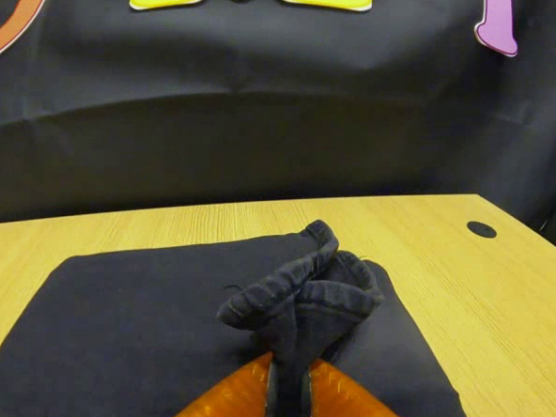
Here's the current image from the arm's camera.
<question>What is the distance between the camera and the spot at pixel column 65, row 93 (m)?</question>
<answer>Around 0.333 m.</answer>
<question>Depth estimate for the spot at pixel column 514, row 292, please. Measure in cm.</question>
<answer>Around 25.5 cm.</answer>
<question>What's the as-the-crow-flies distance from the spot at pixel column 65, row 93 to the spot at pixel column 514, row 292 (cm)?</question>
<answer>Around 66.6 cm.</answer>
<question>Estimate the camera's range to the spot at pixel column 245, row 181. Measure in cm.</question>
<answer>Around 46.8 cm.</answer>
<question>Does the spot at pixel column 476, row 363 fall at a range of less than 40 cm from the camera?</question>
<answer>Yes.</answer>
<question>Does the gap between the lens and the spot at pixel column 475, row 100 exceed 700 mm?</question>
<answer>No.</answer>
